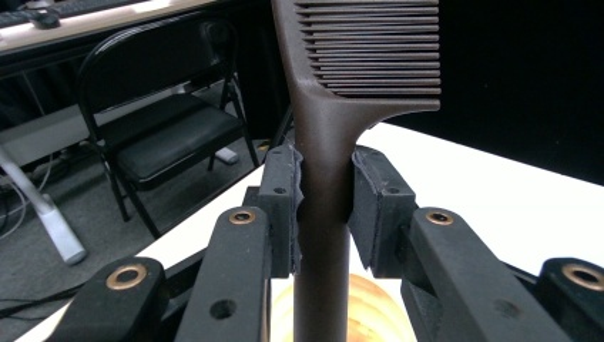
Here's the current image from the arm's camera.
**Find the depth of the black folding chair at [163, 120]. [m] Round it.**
about 1.04 metres

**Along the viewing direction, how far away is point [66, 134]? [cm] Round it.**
about 130 centimetres

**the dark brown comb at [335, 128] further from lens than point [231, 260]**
yes

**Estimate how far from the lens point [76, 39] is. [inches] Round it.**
about 31 inches

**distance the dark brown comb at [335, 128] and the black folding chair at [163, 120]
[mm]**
about 1065 millimetres

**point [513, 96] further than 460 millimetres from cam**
yes

